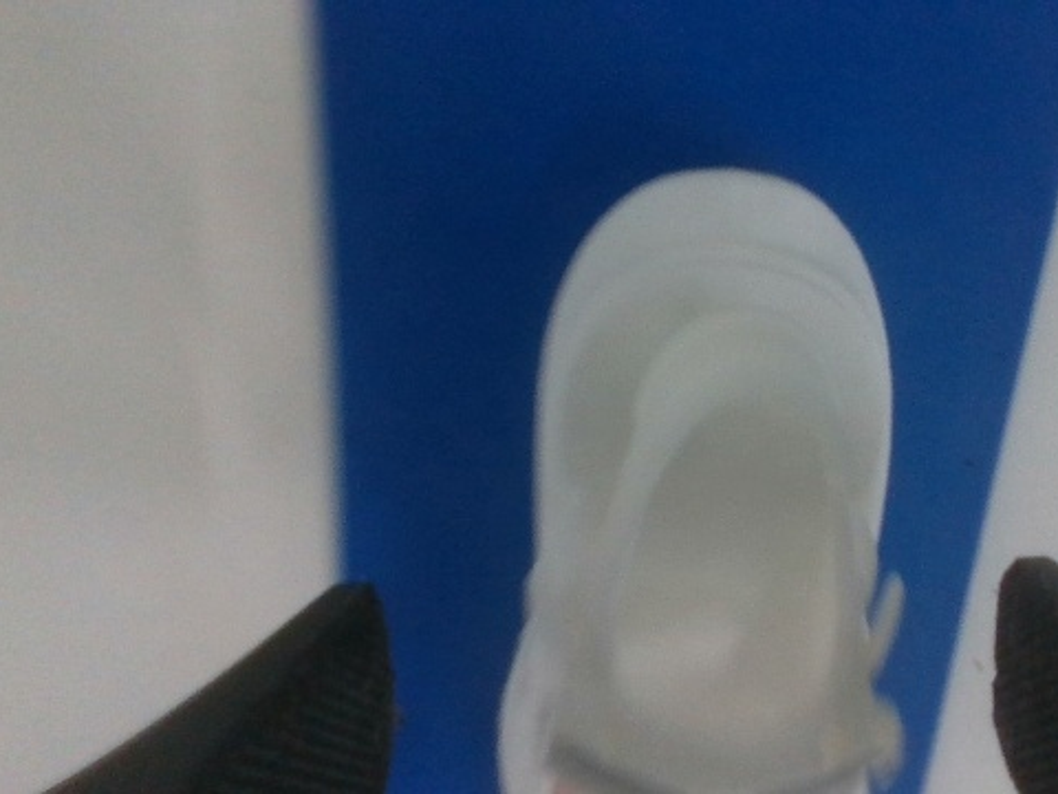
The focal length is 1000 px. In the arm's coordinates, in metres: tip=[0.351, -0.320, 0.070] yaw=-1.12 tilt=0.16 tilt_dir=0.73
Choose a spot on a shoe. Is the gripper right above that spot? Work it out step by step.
Shoe: pixel (710, 508)
Spot straight below the gripper: (709, 549)
Error right in the image ≈ 0.001 m
Error up in the image ≈ 0.007 m
Image right, in the arm's axes = (cos(yaw), sin(yaw)) = (cos(-1.12), sin(-1.12)) = (0.436, -0.900)
Image up, in the arm's axes = (-sin(yaw), cos(yaw)) = (0.900, 0.436)
Move = error right × image right + error up × image up = 0.001 × (0.436, -0.900) + 0.007 × (0.900, 0.436) = (0.007, 0.002) m
New position = tip + move = (0.351, -0.320) + (0.007, 0.002) = (0.358, -0.318) m
Length of the move = √(0.007² + 0.002²) = 0.007 m
Lined up (within 0.02 m)? 0.007 < 0.02, so yes
